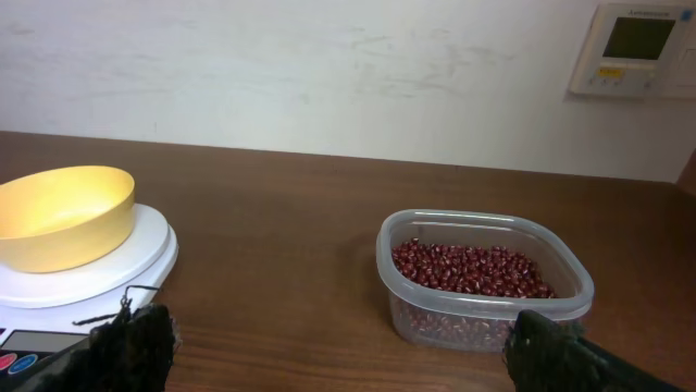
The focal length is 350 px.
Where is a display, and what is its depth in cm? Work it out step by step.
Location: (638, 36)
Endpoints: (610, 36), (665, 40)
Apparent size = sqrt((665 - 610)^2 + (40 - 36)^2) = 55 px
Actual size ≈ 7.7 cm
Distance from the camera = focal length * actual size / apparent size = 350 * 7.7 / 55 = 49.0 cm
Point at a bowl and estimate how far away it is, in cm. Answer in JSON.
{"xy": [66, 206], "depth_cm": 35.0}
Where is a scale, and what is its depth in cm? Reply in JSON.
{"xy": [57, 298], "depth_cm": 27.1}
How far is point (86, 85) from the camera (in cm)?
59.8
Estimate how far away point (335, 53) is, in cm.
55.2
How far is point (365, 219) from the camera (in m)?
0.458
